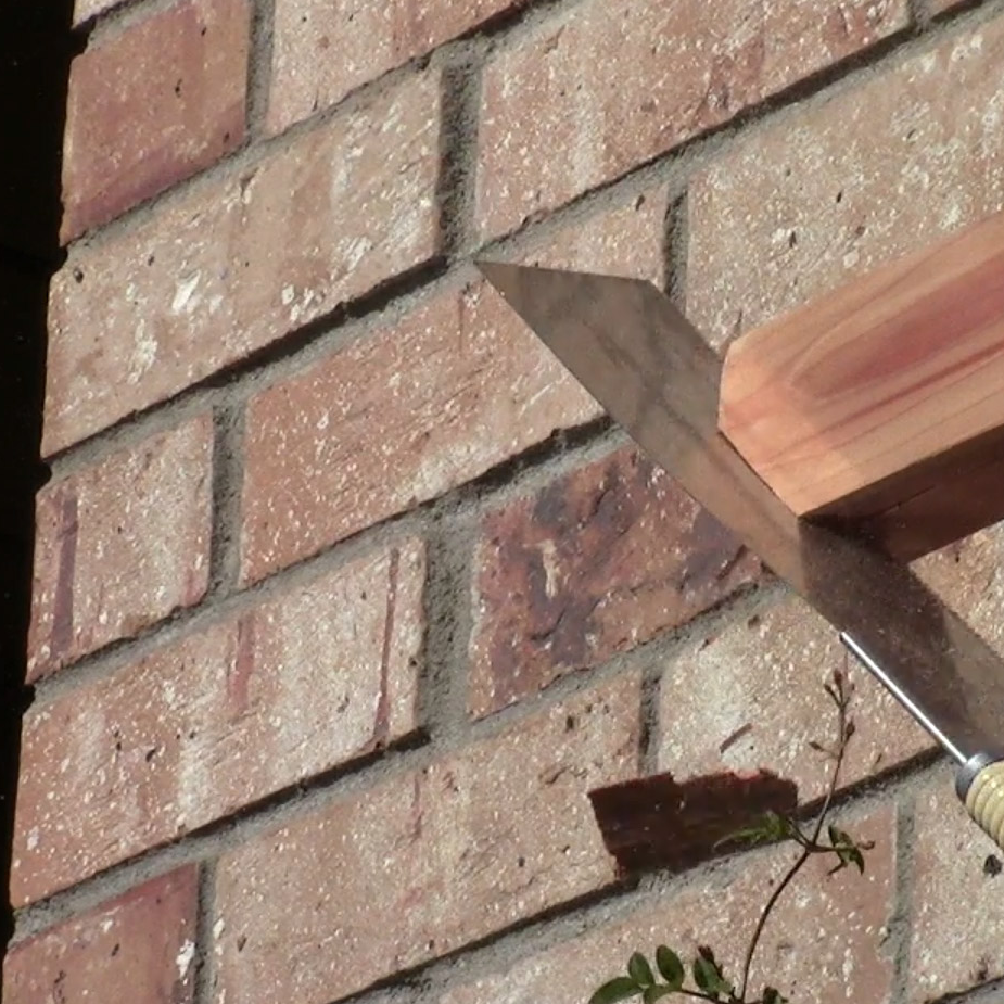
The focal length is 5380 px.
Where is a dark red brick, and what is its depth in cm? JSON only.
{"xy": [593, 574], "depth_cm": 212.1}
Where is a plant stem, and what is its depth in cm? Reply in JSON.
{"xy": [801, 859], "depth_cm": 192.0}
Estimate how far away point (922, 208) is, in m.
2.051
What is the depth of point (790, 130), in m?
2.113
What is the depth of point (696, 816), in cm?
200.9
